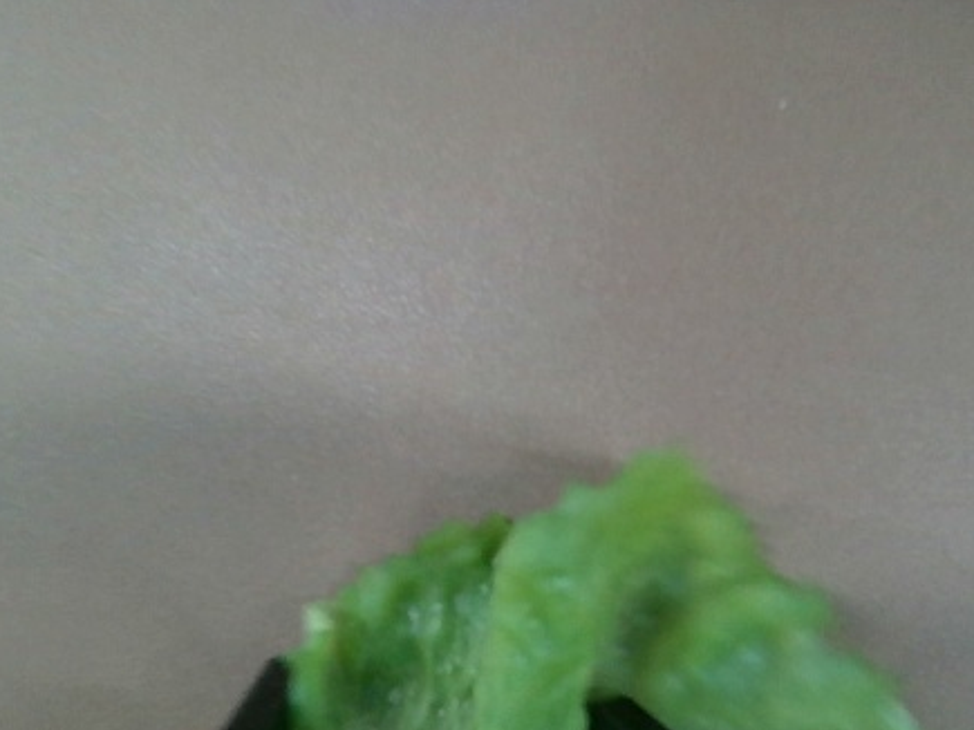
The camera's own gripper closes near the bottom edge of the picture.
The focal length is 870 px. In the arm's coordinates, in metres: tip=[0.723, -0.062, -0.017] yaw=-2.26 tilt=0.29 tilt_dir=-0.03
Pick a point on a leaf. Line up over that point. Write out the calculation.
Leaf: pixel (560, 710)
Spot straight below the gripper: (463, 706)
Error right in the picture ≈ 0.024 m
Error up in the picture ≈ 0.010 m
Picture right, in the arm's axes = (cos(yaw), sin(yaw)) = (cos(-2.26), sin(-2.26)) = (-0.636, -0.772)
Picture up, in the arm's axes = (-sin(yaw), cos(yaw)) = (0.772, -0.636)
Move = error right × picture right + error up × picture up = 0.024 × (-0.636, -0.772) + 0.010 × (0.772, -0.636) = (-0.008, -0.025) m
New position = tip + move = (0.723, -0.062) + (-0.008, -0.025) = (0.715, -0.087) m
Distance to move = √((-0.008)² + (-0.025)²) = 0.026 m
Already lined up (within 0.02 m)? 0.026 ≥ 0.02, so no
